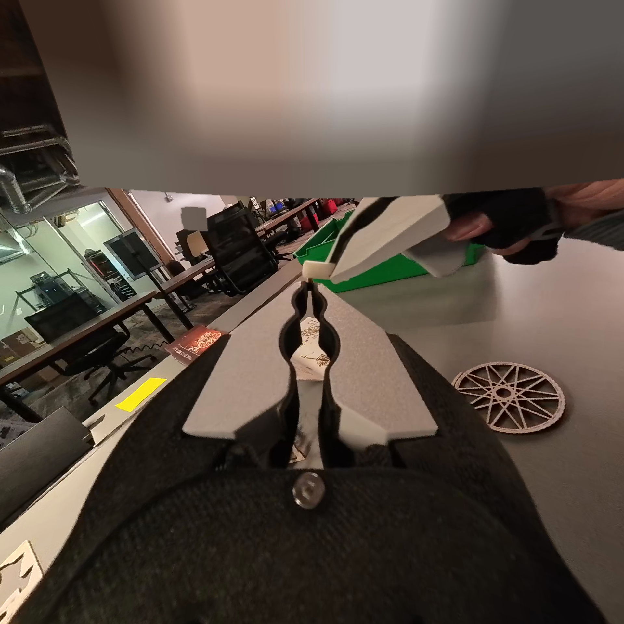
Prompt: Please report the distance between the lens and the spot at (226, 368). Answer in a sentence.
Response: Along the camera's viewing axis, the spot at (226, 368) is 8.2cm out.

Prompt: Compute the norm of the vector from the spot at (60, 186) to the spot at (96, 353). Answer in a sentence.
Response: The estimated distance from the spot at (96, 353) to the spot at (60, 186) is 376.1cm.

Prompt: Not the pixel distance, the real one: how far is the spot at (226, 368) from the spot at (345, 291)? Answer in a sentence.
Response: The actual distance between the spot at (226, 368) and the spot at (345, 291) is close to 42.4cm.

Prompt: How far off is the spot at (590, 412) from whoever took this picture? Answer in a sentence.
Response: Measured from the camera, the spot at (590, 412) is 16.6cm away.

